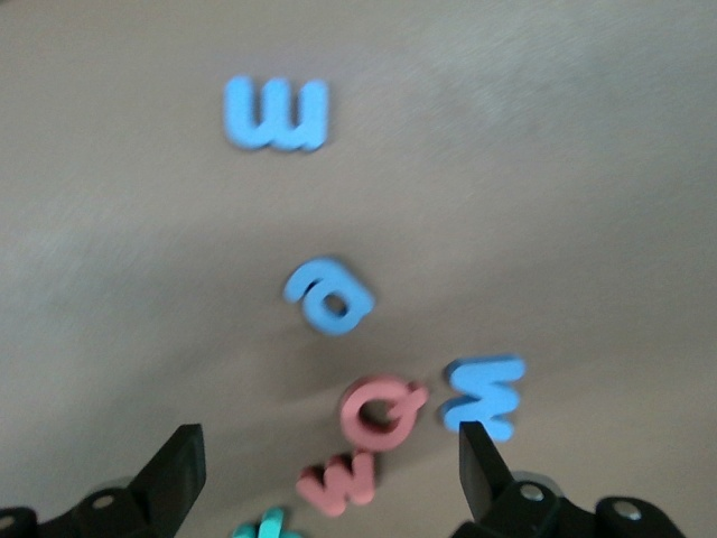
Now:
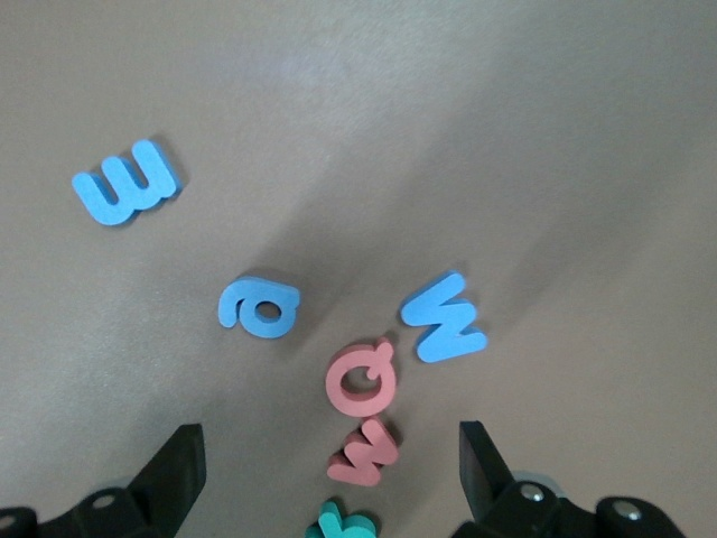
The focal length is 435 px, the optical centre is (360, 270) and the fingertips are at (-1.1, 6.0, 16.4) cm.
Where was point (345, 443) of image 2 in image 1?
[329, 464]
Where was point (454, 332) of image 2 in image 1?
[488, 412]
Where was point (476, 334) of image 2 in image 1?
[504, 425]
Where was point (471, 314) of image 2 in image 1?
[511, 403]
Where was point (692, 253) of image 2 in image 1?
out of view
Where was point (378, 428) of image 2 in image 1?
[367, 464]
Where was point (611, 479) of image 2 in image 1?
out of view
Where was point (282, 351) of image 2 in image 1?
[323, 350]
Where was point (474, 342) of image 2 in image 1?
[499, 431]
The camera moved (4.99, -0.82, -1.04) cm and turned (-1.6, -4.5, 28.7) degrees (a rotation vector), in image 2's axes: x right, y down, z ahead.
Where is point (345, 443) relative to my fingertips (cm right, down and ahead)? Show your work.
Match in image 1: (329, 464)
Lens distortion: small
Without the rotation = (329, 464) rotated by (1.6, 4.5, -28.7) degrees = (455, 434)
Shift in x = 455 − 345 = 110 px
Pixels from centre = 455 − 360 = 95 px
Depth = (focal length × move right − pixels from centre × move ahead) ÷ shift = (435 × 4.99 − 95 × (-1.04)) ÷ 110 = (2170.65 − (-98.8)) ÷ 110 = 2269.45 ÷ 110 = 20.6 cm
Right of the camera = (x − centre x) × depth ÷ focal length = (345 − 360) × 20.6 ÷ 435 = -0.7 cm
Down from the camera = (y − centre y) × depth ÷ focal length = (443 − 270) × 20.6 ÷ 435 = 8.2 cm
Offset = (right, down, depth) − fingertips = (-0.7, 8.2, 20.6) − (-1.1, 6.0, 16.4) = (0.4, 2.2, 4.2) cm
Between the fingers? no
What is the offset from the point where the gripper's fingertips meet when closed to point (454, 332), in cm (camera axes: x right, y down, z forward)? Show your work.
Match in image 1: (488, 412)
Lens distortion: small
Without the rotation = (488, 412) rotated by (1.6, 4.5, -28.7) degrees = (575, 314)
Shift in x = 575 − 454 = 121 px
Pixels from centre = 575 − 360 = 215 px
Depth = (focal length × move right − pixels from centre × move ahead) ÷ shift = (435 × 4.99 − 215 × (-1.04)) ÷ 121 = (2170.65 − (-223.6)) ÷ 121 = 2394.25 ÷ 121 = 19.8 cm
Right of the camera = (x − centre x) × depth ÷ focal length = (454 − 360) × 19.8 ÷ 435 = 4.3 cm
Down from the camera = (y − centre y) × depth ÷ focal length = (332 − 270) × 19.8 ÷ 435 = 2.8 cm
Offset = (right, down, depth) − fingertips = (4.3, 2.8, 19.8) − (-1.1, 6.0, 16.4) = (5.4, -3.2, 3.4) cm
Between the fingers? no
